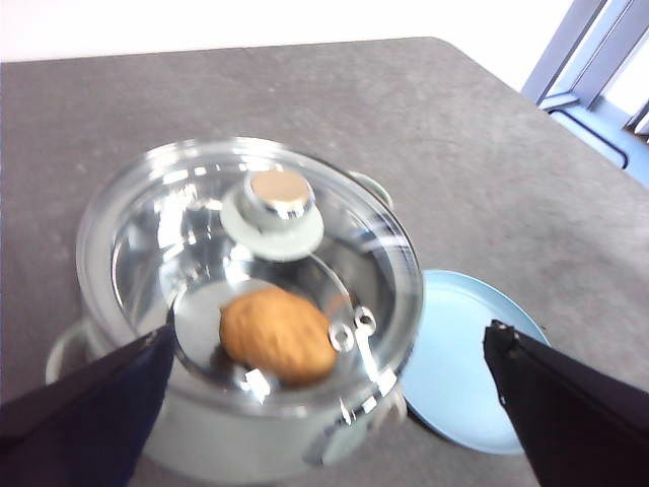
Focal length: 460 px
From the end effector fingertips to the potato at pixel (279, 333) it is 0.199 meters.
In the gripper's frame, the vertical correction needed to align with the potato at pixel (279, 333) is 0.101 meters down.
